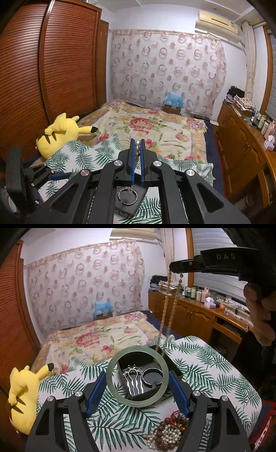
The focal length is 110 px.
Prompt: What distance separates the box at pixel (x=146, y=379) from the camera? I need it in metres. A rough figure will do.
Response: Somewhere near 0.3 metres.

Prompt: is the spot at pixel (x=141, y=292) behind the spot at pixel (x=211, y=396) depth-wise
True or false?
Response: true

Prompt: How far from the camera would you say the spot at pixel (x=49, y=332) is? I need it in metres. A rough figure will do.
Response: Its depth is about 1.6 metres.

